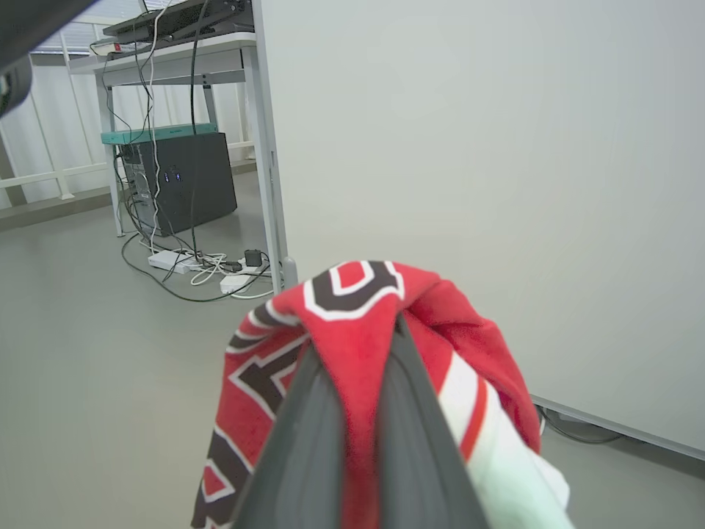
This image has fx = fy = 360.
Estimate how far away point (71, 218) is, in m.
2.301
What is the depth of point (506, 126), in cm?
55.5
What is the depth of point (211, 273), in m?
1.421
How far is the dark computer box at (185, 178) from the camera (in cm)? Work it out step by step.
Physical span ≈ 58.3 cm
Endpoints: (130, 191), (231, 169)
Span in the image = √((231 - 130)² + (191 - 169)²) = 103 px
Depth = focal length · physical span / span in the image = 360 · 58.3 / 103 = 203.8 cm
